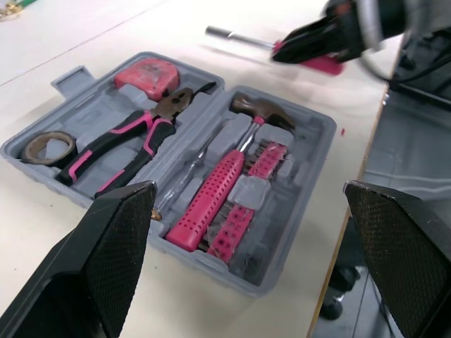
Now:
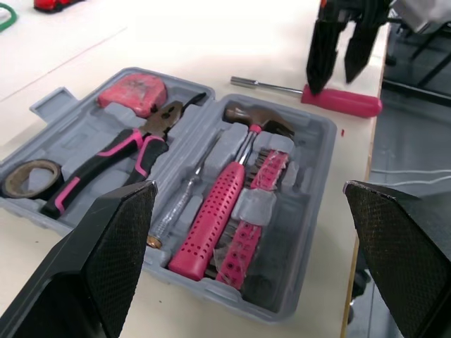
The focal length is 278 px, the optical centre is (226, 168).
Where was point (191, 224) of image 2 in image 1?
[189, 203]
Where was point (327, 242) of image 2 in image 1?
[313, 231]
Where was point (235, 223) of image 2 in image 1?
[229, 205]
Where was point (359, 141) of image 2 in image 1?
[357, 141]
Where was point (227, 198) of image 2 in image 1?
[225, 182]
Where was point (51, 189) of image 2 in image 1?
[66, 159]
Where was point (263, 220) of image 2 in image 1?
[255, 204]
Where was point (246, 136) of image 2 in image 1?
[249, 127]
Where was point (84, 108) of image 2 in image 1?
[100, 88]
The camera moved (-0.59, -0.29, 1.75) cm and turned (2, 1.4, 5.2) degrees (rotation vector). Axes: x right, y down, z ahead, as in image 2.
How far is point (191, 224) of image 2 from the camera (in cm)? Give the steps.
In image 1: (189, 203)
Lens distortion: small
Without the rotation = (189, 203) rotated by (-2, -1.4, -5.2) degrees = (186, 217)
Parallax in y = 217 − 224 = -7 px, too small to triangulate
Estimated depth ≈ 20.4 cm
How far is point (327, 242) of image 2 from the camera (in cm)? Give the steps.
In image 1: (313, 231)
Lens distortion: small
Without the rotation = (313, 231) rotated by (-2, -1.4, -5.2) degrees = (312, 233)
Parallax in x = 312 − 327 = -15 px
Pixels from centre = 312 − 226 = 86 px
Depth = (focal length × move right − pixels from centre × move ahead) ÷ parallax = (278 × (-0.59) − 86 × 1.75) ÷ (-15) = (-164.02 − 150.5) ÷ (-15) = -314.52 ÷ (-15) = 21.0 cm
